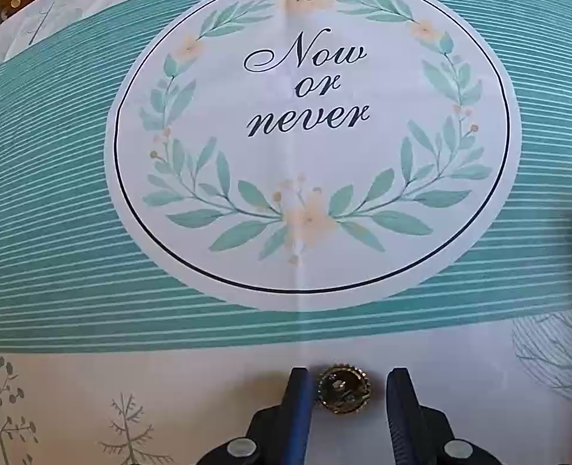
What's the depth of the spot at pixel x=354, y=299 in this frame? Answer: 13.1 centimeters
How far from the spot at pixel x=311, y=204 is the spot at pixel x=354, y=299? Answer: 4.1 centimeters
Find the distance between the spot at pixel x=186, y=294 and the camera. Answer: 14.0 centimeters
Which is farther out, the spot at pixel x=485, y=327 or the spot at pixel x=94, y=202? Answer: the spot at pixel x=94, y=202
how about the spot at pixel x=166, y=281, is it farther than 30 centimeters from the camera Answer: no
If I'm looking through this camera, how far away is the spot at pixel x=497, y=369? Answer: 11.5 centimeters
